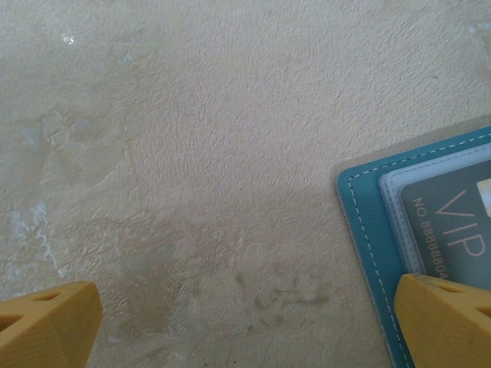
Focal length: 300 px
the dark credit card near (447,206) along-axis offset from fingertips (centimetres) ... 0.8
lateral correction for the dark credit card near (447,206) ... right
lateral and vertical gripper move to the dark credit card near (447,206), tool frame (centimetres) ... 6.1 to the right; 2.6 up
